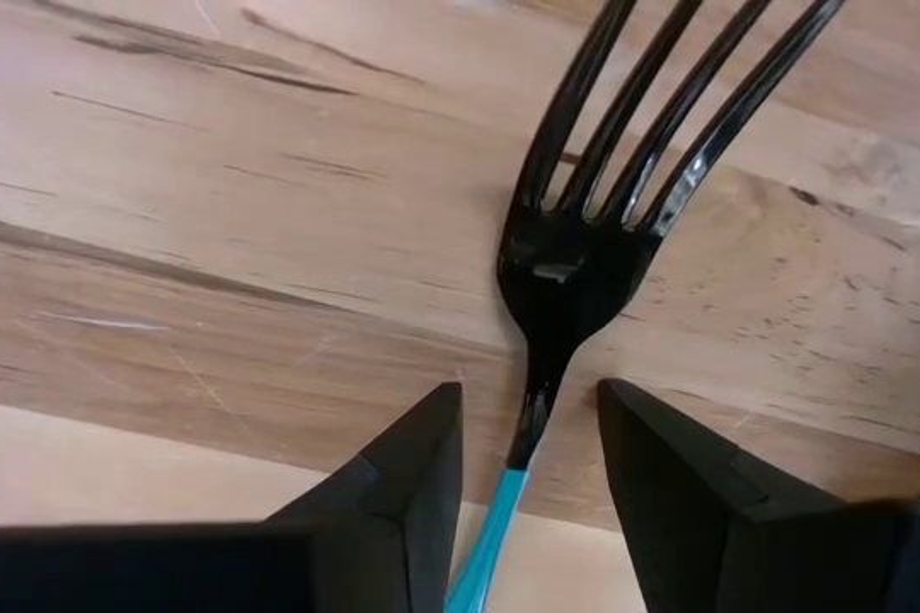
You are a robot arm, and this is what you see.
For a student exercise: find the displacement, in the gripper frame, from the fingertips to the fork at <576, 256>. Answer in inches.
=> 0.2 in right, 1.2 in up, 0.2 in back
